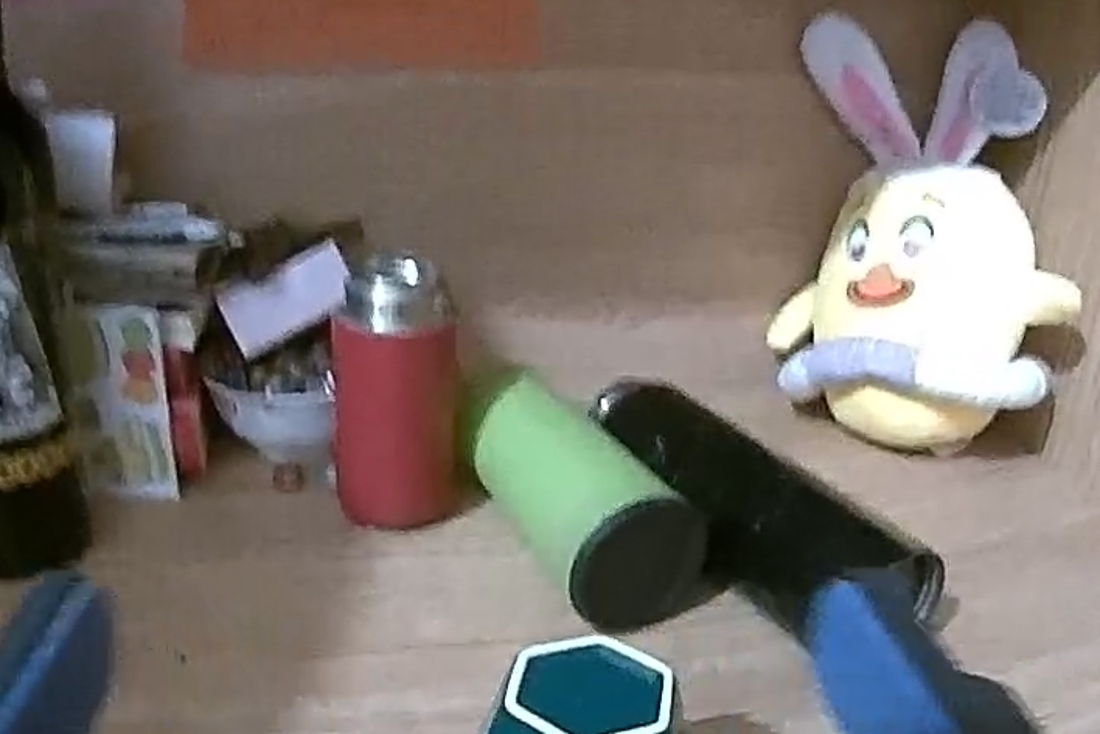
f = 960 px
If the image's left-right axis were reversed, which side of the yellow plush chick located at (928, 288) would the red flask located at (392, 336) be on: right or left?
right

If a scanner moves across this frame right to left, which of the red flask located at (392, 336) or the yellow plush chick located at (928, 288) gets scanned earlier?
the yellow plush chick

